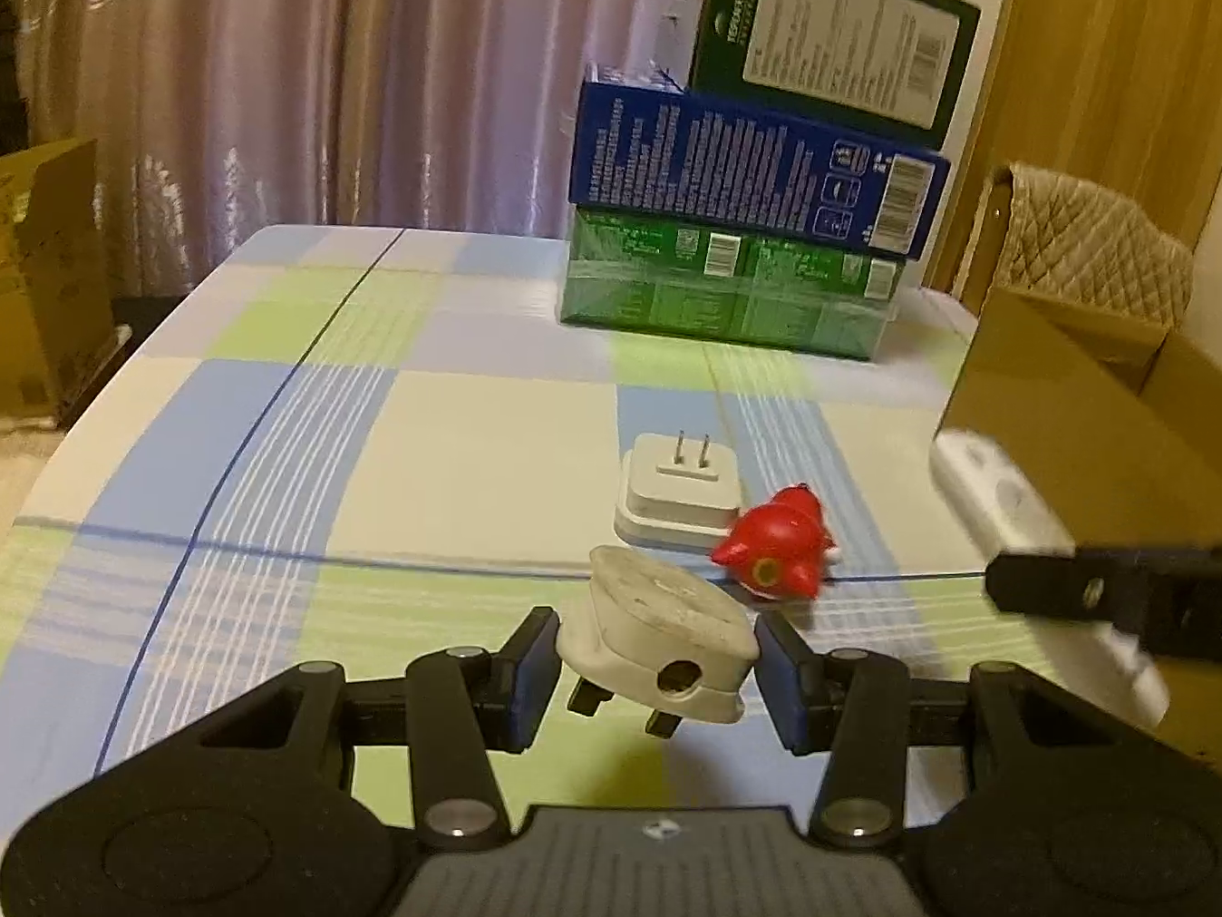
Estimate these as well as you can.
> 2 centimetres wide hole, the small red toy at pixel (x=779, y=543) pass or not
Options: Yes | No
No
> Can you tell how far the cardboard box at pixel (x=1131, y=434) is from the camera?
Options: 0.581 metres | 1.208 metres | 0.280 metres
0.280 metres
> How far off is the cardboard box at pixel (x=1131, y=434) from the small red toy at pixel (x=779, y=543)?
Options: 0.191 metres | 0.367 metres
0.191 metres
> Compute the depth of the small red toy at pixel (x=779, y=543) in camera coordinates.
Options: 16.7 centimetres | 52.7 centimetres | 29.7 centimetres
29.7 centimetres
